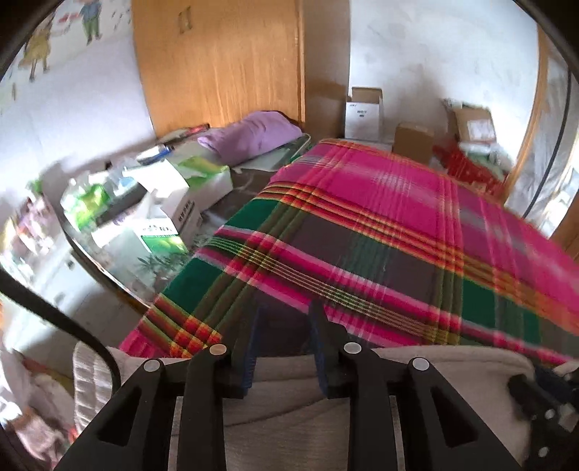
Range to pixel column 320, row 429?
around 3.0 in
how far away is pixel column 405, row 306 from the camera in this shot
around 5.1 in
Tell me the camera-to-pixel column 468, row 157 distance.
around 24.3 in
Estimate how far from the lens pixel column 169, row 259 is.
around 12.6 in
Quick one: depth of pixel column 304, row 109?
around 22.4 in
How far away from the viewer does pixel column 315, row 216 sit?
around 7.1 in
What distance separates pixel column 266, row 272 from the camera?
around 5.8 in
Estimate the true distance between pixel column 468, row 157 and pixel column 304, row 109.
around 26.6 in
